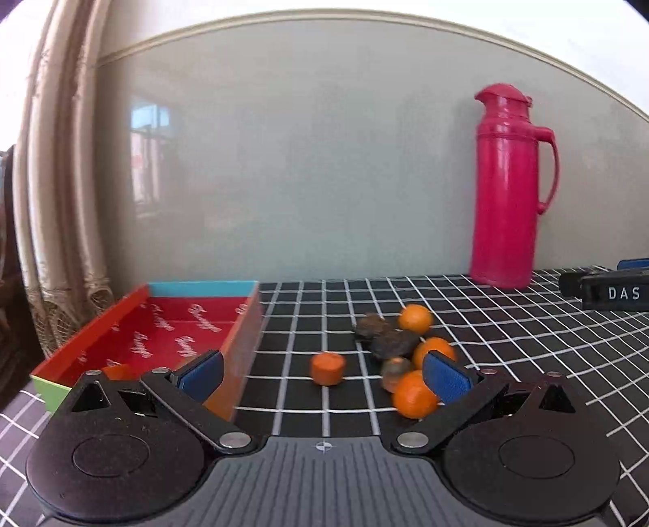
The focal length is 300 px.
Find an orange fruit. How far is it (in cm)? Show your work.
Position in the image: (415, 319)
Edge pixels: (400, 313), (432, 324)
Size in pixels = sqrt((432 - 400)^2 + (324 - 313)^2) = 34 px
Physical size ≈ 4.1 cm
Distance = focal length * physical size / size in pixels = 300 * 4.1 / 34 = 36.2 cm
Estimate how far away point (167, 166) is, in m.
0.524
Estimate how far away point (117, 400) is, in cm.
6.6
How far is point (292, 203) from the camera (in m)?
0.557
